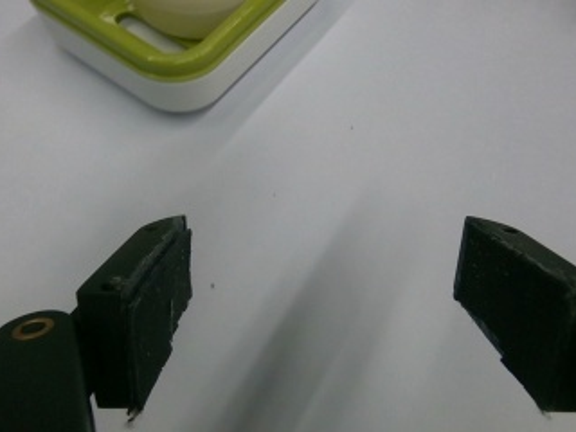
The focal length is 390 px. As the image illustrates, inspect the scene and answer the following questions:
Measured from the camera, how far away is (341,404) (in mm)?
138

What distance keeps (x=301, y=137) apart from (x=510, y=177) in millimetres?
101

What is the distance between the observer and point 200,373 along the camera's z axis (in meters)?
0.137

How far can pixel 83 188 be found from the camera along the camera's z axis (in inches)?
6.29

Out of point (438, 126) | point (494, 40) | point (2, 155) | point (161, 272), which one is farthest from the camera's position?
point (494, 40)

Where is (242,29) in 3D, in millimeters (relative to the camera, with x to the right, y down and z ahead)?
(-19, -76, 158)

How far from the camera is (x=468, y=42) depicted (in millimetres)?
219

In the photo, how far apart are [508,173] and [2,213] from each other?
0.725 feet

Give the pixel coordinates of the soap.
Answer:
[188, 15]

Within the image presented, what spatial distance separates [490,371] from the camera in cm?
14.8

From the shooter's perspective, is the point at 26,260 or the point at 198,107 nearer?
the point at 26,260

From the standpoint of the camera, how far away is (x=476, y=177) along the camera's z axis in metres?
0.182

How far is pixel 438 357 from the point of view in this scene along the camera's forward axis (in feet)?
0.485

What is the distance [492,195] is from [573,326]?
4.96 inches

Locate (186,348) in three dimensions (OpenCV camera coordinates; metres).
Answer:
(-0.036, 0.047, 0.140)

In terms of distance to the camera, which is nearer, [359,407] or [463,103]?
[359,407]

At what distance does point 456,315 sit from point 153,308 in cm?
12.5

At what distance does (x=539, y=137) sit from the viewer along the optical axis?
0.643 ft

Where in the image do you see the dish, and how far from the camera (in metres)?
(179, 69), 0.146 metres
